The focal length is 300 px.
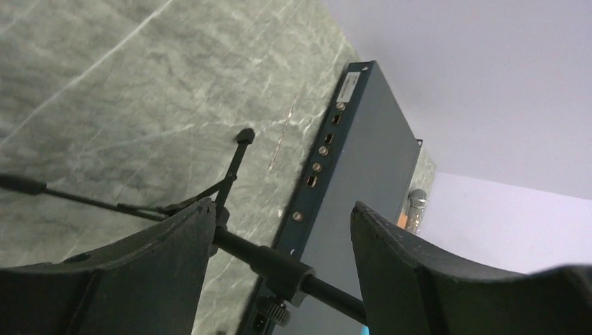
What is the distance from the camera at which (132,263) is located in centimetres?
7.4

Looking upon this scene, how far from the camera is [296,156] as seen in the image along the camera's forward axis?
0.403 m

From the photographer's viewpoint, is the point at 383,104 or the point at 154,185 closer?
the point at 154,185

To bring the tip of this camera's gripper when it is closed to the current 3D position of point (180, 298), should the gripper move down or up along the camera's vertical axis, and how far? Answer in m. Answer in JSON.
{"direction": "down", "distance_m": 0.027}

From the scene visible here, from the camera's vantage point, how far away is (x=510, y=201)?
932 millimetres

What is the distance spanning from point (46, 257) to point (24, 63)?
4.96 inches

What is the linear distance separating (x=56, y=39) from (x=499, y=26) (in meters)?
0.424

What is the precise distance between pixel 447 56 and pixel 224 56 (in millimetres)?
320

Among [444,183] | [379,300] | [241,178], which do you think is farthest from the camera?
[444,183]

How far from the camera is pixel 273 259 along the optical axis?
0.177 metres

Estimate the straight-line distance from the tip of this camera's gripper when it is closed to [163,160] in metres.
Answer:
0.154

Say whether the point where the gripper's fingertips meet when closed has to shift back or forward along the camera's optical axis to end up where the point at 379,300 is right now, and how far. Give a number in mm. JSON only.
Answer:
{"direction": "back", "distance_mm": 52}

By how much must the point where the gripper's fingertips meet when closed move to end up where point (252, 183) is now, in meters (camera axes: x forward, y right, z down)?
(0.199, -0.043, -0.001)

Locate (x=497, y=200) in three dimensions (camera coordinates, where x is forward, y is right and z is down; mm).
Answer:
(953, 645, 100)

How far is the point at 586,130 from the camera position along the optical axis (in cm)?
50.6

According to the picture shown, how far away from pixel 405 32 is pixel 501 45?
4.64 inches

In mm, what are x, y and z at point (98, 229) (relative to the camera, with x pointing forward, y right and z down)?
(227, -150, 45)

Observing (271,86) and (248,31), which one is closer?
(248,31)

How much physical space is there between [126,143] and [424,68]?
43.2 centimetres

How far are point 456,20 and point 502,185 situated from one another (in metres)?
0.799

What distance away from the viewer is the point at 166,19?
0.776 feet

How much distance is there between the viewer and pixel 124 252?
0.263 feet

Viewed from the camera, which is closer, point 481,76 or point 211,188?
point 211,188

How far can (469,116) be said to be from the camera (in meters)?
0.580

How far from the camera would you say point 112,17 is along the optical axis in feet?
0.682

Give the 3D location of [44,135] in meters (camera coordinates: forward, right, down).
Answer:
(0.191, -0.161, -0.022)

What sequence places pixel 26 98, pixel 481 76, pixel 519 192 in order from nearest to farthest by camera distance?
pixel 26 98, pixel 481 76, pixel 519 192
